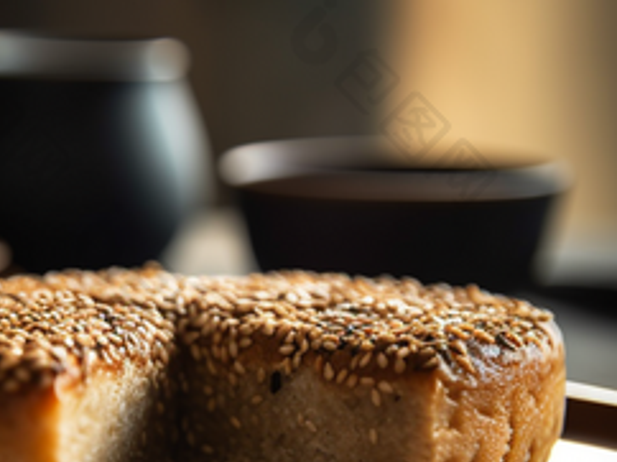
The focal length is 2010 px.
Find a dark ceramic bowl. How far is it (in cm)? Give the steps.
Location: (393, 210)
Endpoints: (225, 185), (544, 225)
Span in the image = √((544 − 225)² + (225 − 185)²) = 321 px
Actual span ≈ 9.2 cm
Distance from the camera = focal length × actual span / span in the image = 2010 × 9.2 / 321 = 57.6 cm
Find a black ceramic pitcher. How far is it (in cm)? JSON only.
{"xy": [29, 139], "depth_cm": 61.6}
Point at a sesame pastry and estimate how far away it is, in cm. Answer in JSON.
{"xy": [195, 389], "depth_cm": 47.9}
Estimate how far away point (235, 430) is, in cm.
47.1
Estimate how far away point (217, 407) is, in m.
0.474
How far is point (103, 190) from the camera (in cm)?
62.3
